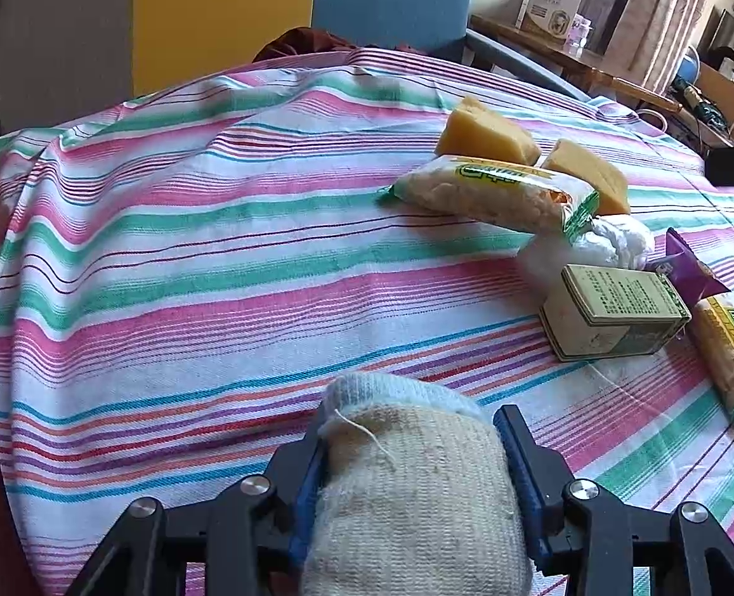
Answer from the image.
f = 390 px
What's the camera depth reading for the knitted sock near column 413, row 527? 6.9 cm
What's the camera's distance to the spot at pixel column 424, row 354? 14.6 cm
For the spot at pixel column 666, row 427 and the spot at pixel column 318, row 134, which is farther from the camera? the spot at pixel column 318, row 134
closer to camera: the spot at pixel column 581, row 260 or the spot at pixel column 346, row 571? the spot at pixel column 346, row 571
